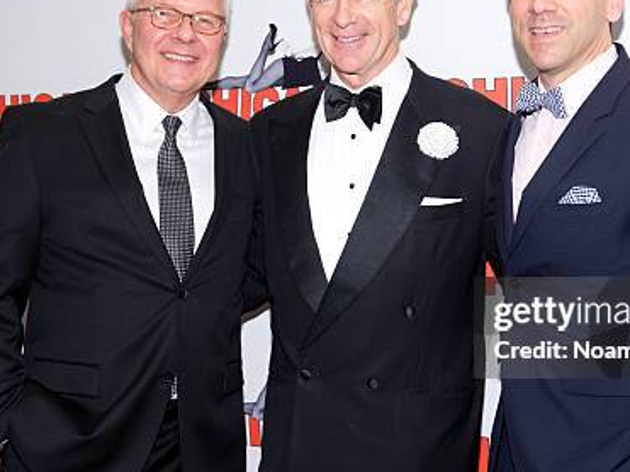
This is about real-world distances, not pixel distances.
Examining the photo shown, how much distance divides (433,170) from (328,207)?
0.96 feet

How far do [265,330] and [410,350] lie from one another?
4.30 ft

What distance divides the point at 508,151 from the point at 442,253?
306mm

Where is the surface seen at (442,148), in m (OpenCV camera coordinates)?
(0.33, -0.22, 2.45)

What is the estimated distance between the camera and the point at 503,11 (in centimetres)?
315

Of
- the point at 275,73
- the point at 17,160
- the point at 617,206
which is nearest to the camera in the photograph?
the point at 617,206

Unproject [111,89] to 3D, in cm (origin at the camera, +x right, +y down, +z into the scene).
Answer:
(-57, -41, 272)

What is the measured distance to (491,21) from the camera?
10.4 feet

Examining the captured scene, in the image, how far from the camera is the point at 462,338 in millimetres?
2473

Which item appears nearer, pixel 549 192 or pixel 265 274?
pixel 549 192

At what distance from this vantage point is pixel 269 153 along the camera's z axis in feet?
8.87

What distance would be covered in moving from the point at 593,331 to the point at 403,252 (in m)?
0.50

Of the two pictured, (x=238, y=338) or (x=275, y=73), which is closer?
(x=238, y=338)

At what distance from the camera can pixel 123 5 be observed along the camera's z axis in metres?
3.80

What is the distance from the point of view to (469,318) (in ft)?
8.19

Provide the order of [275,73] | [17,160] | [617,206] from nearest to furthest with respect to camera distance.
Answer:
[617,206] → [17,160] → [275,73]

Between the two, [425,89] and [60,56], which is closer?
[425,89]

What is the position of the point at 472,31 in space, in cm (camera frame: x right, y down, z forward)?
(53, -69, 320)

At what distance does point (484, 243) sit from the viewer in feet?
8.31

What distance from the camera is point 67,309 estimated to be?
2.56 meters

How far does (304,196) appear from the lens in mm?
2537

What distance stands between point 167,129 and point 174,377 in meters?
0.67

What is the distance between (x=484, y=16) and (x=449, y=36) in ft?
0.45
